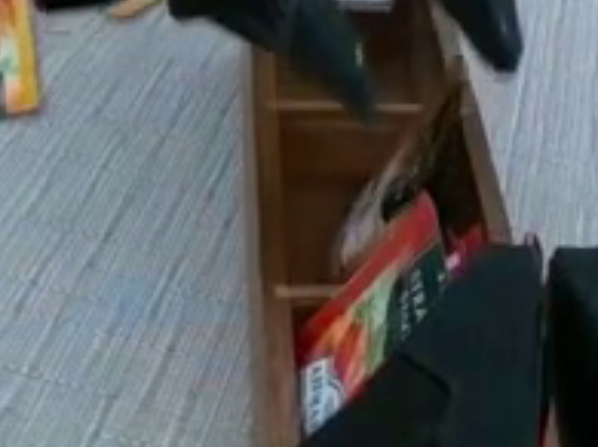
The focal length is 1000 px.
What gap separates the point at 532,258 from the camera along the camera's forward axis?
0.316 ft

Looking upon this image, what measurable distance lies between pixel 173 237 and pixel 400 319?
137mm

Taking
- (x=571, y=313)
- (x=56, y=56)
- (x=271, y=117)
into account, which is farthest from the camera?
(x=56, y=56)

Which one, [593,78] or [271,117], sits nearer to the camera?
[271,117]

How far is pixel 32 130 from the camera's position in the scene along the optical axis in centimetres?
38.6

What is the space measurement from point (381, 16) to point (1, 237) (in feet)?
0.55

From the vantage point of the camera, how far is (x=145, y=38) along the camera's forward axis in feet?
1.40

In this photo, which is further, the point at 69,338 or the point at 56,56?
the point at 56,56

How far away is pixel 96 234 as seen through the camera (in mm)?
357

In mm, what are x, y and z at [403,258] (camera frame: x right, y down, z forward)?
(27, 9, 250)

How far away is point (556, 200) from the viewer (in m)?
0.38

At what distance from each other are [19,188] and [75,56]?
7.3 cm

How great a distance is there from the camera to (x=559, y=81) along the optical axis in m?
0.43

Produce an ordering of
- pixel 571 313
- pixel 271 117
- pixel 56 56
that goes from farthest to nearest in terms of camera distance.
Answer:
1. pixel 56 56
2. pixel 271 117
3. pixel 571 313

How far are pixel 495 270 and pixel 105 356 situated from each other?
0.25 m

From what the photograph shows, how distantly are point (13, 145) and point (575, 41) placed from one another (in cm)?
25.1

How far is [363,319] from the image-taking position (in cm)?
25.7

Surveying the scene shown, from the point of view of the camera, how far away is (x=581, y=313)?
0.09 meters

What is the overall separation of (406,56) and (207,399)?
0.17m

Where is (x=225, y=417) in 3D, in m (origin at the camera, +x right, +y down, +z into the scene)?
(-0.021, 0.058, 0.315)

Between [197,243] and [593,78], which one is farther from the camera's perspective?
[593,78]

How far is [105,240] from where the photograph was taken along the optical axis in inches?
14.01

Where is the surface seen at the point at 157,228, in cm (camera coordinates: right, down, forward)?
(-4.8, 0.1, 36.0)
